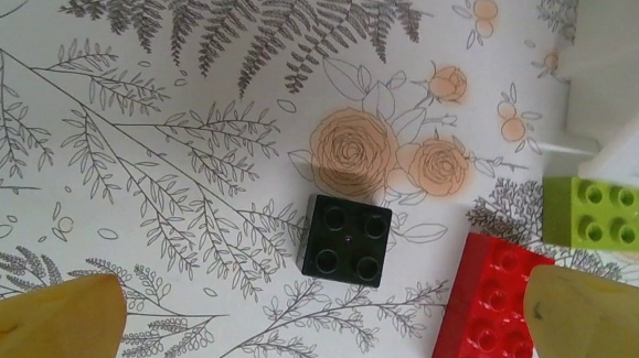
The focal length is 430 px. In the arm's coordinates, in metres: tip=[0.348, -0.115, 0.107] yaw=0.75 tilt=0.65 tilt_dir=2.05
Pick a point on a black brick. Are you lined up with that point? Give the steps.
Black brick: pixel (348, 239)
Where the gripper would land if it went straight down: (281, 251)
Offset right in the image ≈ 0.024 m
Offset up in the image ≈ 0.005 m
Image right, in the arm's axes = (cos(yaw), sin(yaw)) = (cos(0.75), sin(0.75)) = (0.732, 0.682)
Image up, in the arm's axes = (-sin(yaw), cos(yaw)) = (-0.682, 0.732)
Move = offset right × image right + offset up × image up = 0.024 × (0.732, 0.682) + 0.005 × (-0.682, 0.732) = (0.014, 0.020) m
Goal = tip + move = (0.348, -0.115) + (0.014, 0.020) = (0.362, -0.095) m
Length of the move = √(0.014² + 0.020²) = 0.024 m
Lined up (within 0.02 m)? 0.024 ≥ 0.02, so no
